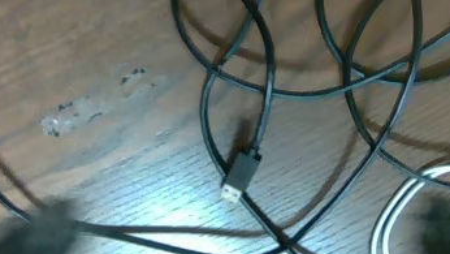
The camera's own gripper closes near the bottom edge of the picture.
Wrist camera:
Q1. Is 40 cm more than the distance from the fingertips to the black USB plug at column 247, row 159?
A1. yes

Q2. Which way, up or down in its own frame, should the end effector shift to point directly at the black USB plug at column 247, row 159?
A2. down

